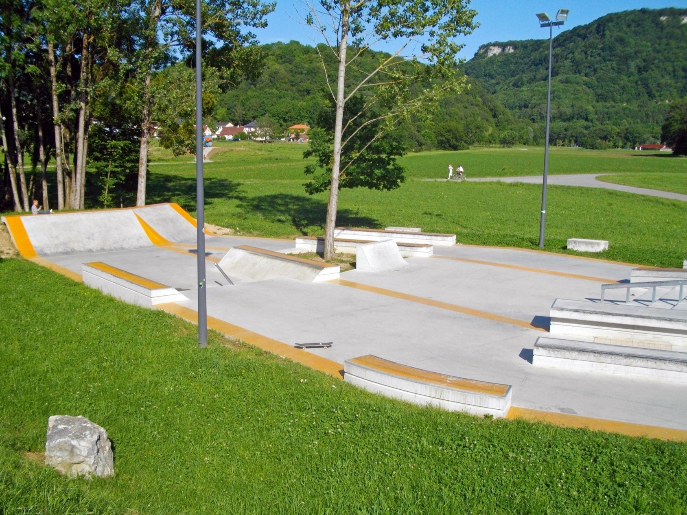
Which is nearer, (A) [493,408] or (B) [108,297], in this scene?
(A) [493,408]

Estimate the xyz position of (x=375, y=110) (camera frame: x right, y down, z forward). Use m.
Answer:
(1.03, -4.83, 19.76)

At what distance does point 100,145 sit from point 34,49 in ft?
21.4

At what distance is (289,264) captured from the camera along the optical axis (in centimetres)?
1454

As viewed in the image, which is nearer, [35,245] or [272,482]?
[272,482]

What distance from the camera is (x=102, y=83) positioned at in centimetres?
2179

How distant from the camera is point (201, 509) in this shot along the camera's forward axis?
203 inches

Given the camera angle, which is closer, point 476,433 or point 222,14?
point 476,433

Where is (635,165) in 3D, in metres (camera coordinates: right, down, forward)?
(32.40, -10.19, 67.56)

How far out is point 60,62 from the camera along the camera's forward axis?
74.6 feet

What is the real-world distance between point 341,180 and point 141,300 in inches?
369

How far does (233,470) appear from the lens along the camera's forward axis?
5.73 metres

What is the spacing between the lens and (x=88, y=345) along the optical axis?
30.1ft

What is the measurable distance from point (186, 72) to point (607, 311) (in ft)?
61.7

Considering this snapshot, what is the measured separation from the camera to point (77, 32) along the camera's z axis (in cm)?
2287

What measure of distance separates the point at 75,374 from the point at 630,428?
686cm

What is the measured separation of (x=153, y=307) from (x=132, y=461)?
6053 mm

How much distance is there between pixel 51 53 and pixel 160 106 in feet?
13.4

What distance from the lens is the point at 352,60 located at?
656 inches

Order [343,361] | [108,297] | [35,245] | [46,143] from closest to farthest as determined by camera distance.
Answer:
[343,361] < [108,297] < [35,245] < [46,143]

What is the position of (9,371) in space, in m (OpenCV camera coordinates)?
(-4.50, 1.54, 8.02)

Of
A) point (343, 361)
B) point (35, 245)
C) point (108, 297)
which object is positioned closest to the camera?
point (343, 361)

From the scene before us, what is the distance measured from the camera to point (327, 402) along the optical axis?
7.13 metres
